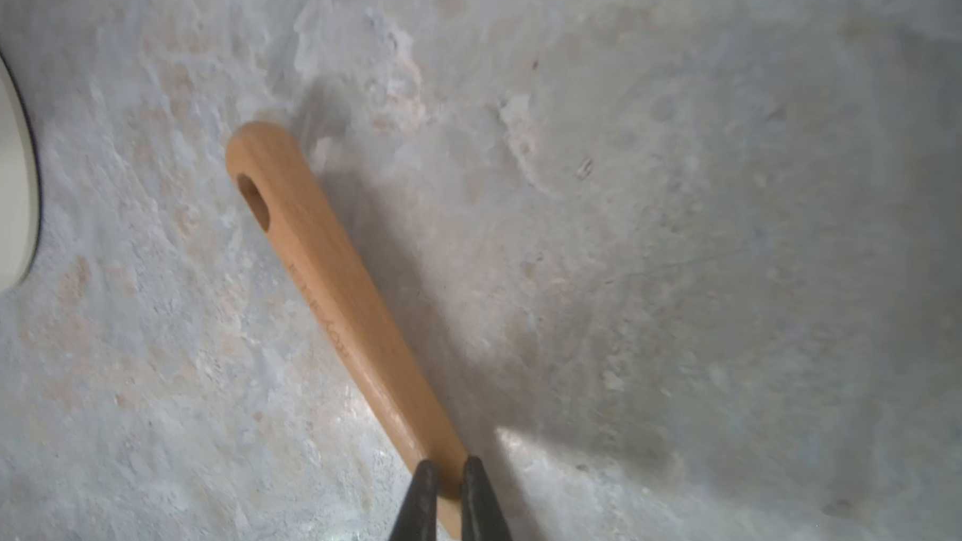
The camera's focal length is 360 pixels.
Side of the wooden handle with respect to the end effector: left or right?
left
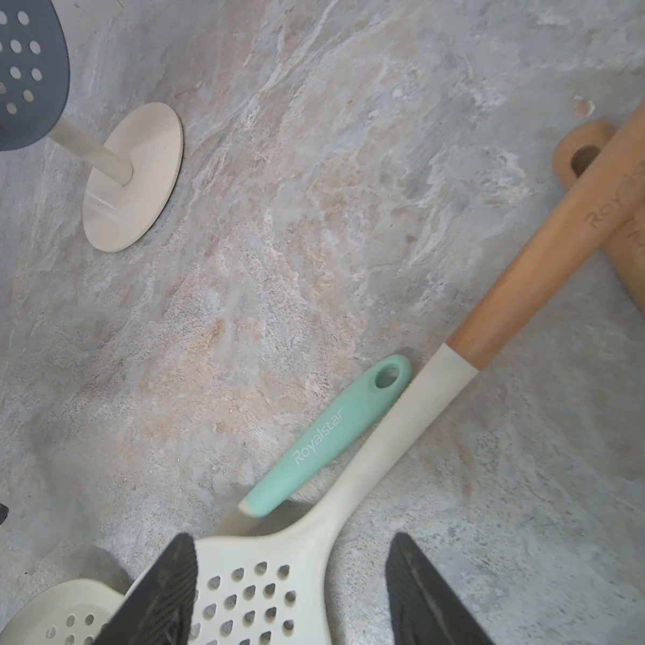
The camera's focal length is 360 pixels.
Side of the mint green handle at pixel x=364, y=401 with respect to the end effector: left or right?
right
